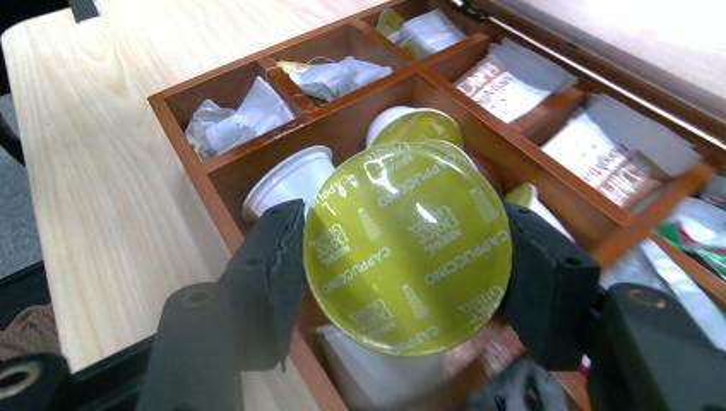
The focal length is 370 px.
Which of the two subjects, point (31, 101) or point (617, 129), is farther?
point (31, 101)

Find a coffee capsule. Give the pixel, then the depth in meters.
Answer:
(408, 245), 0.083 meters

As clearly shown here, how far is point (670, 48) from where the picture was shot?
159 millimetres

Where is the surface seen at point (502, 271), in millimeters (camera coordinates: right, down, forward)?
(31, 15, 82)

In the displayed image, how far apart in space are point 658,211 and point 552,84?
0.285ft

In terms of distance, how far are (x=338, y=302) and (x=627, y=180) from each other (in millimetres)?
154

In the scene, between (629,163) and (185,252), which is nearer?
(629,163)

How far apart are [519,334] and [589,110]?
0.152 m

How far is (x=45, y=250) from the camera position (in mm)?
200

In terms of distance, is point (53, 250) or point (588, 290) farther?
point (53, 250)

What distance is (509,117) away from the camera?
195mm

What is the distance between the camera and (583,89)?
189 millimetres

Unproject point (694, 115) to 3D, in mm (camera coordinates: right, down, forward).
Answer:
(143, -39, 159)

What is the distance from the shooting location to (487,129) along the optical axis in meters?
0.175

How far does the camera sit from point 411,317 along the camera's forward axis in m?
0.082

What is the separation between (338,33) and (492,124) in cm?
11.5

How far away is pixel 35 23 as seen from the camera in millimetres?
333

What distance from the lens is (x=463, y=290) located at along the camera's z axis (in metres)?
0.082
